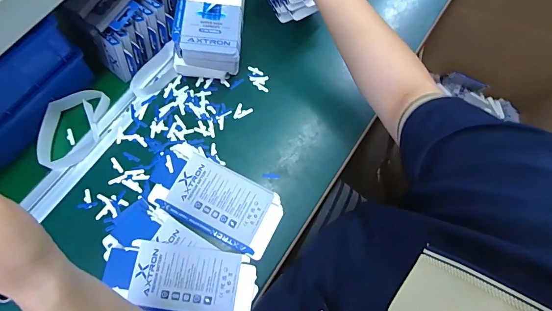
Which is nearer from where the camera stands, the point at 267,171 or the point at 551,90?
the point at 267,171

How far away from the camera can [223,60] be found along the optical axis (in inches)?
17.53

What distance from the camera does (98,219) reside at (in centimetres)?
43.3

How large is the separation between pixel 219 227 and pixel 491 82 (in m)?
1.196

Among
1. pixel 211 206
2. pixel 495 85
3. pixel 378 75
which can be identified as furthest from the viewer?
pixel 495 85

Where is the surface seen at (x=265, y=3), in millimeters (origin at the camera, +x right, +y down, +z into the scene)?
(-18, -261, 547)

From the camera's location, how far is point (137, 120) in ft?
1.568

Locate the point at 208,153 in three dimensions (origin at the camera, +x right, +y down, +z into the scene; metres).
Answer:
(-0.100, -0.003, 0.470)

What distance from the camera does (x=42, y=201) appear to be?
432mm

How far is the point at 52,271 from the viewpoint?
0.220 m

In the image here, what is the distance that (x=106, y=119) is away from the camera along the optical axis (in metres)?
0.477

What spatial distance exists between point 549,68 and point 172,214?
3.976 ft

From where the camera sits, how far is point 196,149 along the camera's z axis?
46.9cm

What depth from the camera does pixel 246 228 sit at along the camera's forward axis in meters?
0.439

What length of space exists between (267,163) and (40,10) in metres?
0.319

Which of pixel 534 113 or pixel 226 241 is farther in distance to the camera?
pixel 534 113

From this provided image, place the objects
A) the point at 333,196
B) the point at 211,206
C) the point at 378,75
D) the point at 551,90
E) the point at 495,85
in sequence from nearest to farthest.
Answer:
1. the point at 378,75
2. the point at 211,206
3. the point at 333,196
4. the point at 551,90
5. the point at 495,85

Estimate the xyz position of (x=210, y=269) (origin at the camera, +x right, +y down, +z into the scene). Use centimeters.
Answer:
(-8.6, 14.9, 41.7)

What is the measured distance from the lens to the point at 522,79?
1.089 metres

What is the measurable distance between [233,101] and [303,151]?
134 millimetres

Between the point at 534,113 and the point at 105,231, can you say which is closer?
the point at 105,231

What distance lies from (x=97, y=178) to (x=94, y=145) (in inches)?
1.97

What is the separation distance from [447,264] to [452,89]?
1195mm
